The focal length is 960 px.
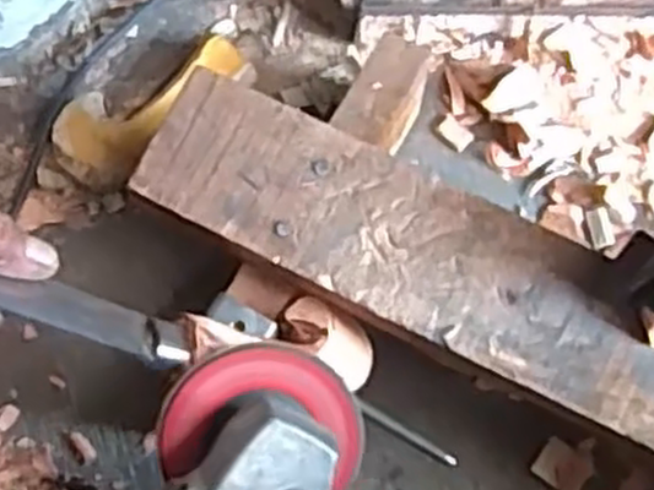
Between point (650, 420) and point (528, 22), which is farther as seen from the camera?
point (528, 22)

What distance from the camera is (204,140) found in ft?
1.634

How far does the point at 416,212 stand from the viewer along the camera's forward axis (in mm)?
489

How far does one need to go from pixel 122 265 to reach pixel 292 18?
0.200 metres

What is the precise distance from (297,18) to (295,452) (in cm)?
35.7

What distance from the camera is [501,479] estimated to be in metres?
0.557

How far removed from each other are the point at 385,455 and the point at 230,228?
17.6 centimetres

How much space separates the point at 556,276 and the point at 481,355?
56 millimetres

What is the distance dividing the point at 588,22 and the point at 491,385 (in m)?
0.248

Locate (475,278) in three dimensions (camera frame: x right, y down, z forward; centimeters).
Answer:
(7.3, 1.7, 47.9)

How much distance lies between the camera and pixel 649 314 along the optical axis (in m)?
0.467

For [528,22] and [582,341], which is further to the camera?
[528,22]

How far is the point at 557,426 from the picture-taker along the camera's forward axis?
0.561 meters

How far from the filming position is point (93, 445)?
1.812 ft

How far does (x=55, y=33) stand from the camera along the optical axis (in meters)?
0.623

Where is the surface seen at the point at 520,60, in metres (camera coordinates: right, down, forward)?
(0.125, -0.119, 0.635)

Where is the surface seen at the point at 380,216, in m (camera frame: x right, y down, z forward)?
(0.027, -0.014, 0.489)

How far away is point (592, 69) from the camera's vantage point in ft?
2.074

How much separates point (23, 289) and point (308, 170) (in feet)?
0.542

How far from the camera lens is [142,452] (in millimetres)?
551
